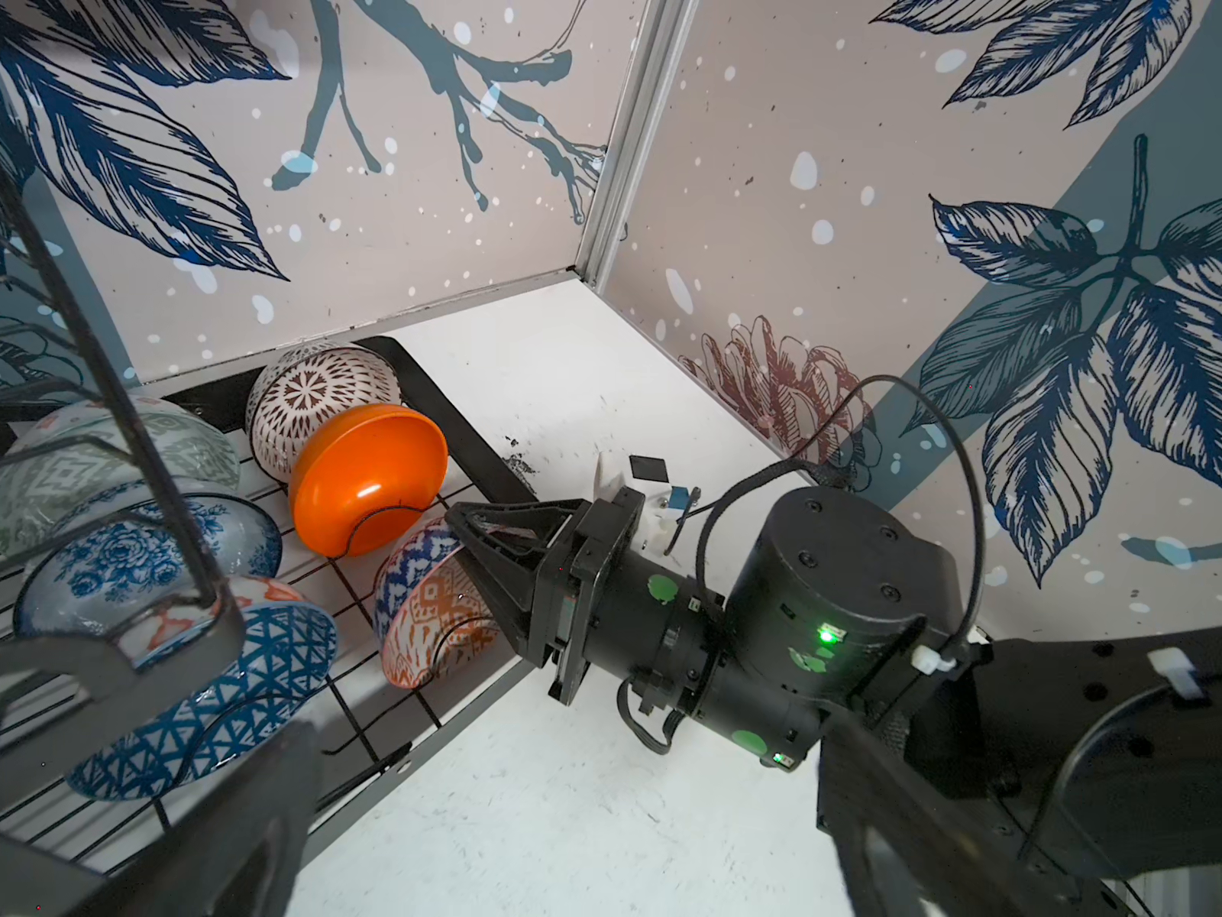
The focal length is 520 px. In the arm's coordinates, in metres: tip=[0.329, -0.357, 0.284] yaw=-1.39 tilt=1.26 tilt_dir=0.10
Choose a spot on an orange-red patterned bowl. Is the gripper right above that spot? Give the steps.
Orange-red patterned bowl: pixel (422, 635)
Where the gripper would land: (434, 915)
Error right in the picture ~ -0.031 m
Error up in the picture ~ 0.106 m
Picture right, in the arm's axes = (cos(yaw), sin(yaw)) = (cos(-1.39), sin(-1.39)) = (0.180, -0.984)
Picture up, in the arm's axes = (-sin(yaw), cos(yaw)) = (0.984, 0.180)
Move = error right * picture right + error up * picture up = -0.031 * (0.180, -0.984) + 0.106 * (0.984, 0.180) = (0.099, 0.050) m
New position = tip + move = (0.329, -0.357) + (0.099, 0.050) = (0.428, -0.307) m
Length of the move = sqrt(0.099**2 + 0.050**2) = 0.111 m
Lined up (within 0.02 m)? 0.111 >= 0.02, so no
